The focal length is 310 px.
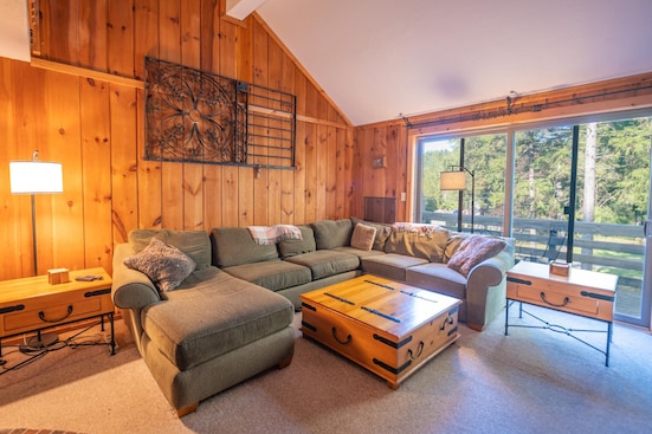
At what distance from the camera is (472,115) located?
382cm

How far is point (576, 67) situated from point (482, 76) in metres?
0.77

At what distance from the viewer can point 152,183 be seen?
290 centimetres

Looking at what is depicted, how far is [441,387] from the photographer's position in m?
2.07

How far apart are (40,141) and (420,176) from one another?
4.19m

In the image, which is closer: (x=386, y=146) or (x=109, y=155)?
(x=109, y=155)

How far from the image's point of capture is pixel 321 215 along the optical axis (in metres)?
4.63

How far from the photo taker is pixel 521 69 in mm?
3064

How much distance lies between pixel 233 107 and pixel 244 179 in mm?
824

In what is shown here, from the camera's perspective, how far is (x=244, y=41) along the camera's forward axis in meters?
3.47

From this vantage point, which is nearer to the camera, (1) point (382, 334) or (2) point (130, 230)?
(1) point (382, 334)

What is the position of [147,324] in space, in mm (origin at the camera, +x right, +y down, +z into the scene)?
(-1120, 667, 1903)

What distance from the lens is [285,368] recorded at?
7.19 feet

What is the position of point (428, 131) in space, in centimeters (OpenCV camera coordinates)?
(137, -116, 420)

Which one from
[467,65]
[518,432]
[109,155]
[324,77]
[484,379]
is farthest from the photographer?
[324,77]

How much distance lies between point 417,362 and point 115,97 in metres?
3.28

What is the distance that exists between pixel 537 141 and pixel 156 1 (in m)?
4.20

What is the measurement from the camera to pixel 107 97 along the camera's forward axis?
2.59m

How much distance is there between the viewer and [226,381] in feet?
6.05

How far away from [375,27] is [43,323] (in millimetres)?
3744

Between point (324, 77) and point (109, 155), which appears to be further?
point (324, 77)

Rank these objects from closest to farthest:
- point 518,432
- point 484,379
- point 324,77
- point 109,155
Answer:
point 518,432, point 484,379, point 109,155, point 324,77

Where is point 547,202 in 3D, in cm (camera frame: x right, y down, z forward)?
(240, -17, 350)
